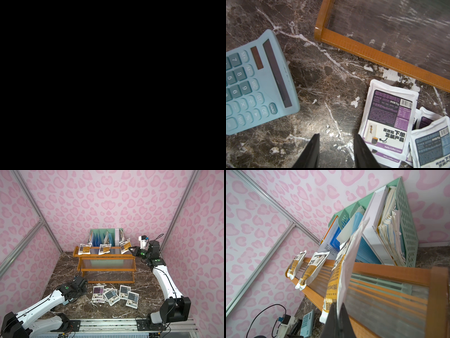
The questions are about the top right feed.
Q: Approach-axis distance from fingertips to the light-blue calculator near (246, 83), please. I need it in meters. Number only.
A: 0.071
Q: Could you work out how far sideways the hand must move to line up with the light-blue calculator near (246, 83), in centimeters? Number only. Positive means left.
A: 13.9
